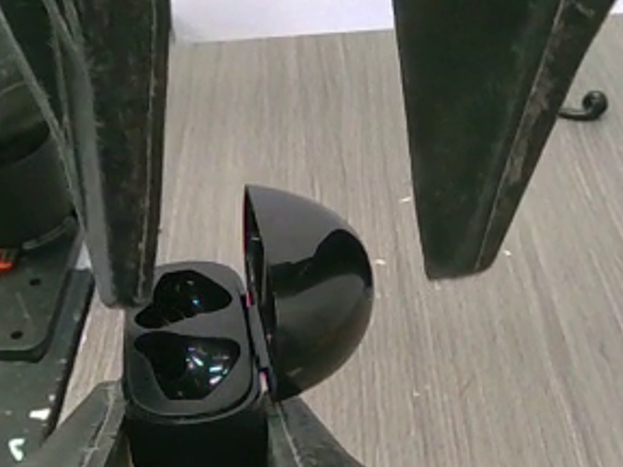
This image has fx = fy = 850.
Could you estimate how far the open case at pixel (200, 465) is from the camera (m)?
Approximately 0.116 m.
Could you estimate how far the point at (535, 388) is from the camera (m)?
Approximately 0.381 m.
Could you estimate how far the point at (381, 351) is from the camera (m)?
Approximately 0.402 m.
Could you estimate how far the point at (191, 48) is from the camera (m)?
Approximately 0.663 m.
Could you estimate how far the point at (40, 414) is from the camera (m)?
Approximately 0.375 m.
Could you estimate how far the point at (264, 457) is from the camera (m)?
Approximately 0.120 m.
